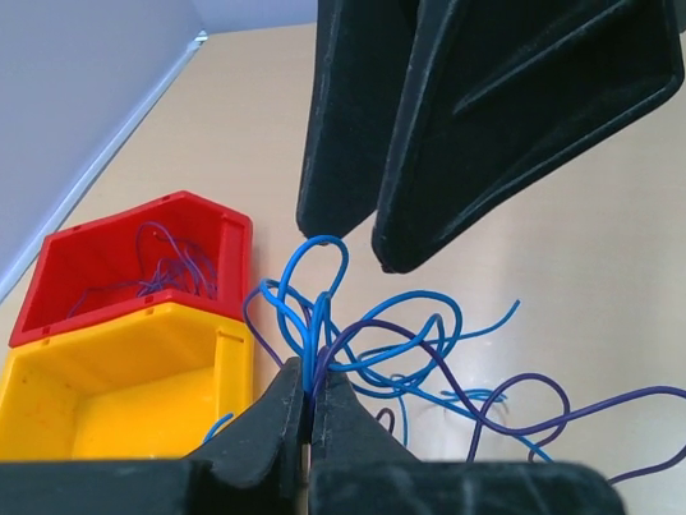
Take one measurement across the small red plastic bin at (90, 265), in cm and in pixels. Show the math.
Actual size ≈ 18.4 cm
Edge pixels: (33, 277), (249, 251)
Size in pixels = sqrt((249 - 33)^2 + (277 - 251)^2) = 218 px
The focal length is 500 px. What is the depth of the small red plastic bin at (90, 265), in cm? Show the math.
Distance from the camera = focal length * actual size / size in pixels = 500 * 18.4 / 218 = 42.2 cm
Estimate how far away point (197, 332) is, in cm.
37.1
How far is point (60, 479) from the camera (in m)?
0.033
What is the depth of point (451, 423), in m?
0.331
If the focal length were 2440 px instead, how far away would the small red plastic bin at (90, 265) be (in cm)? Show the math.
Distance from the camera = focal length * actual size / size in pixels = 2440 * 18.4 / 218 = 205.9 cm
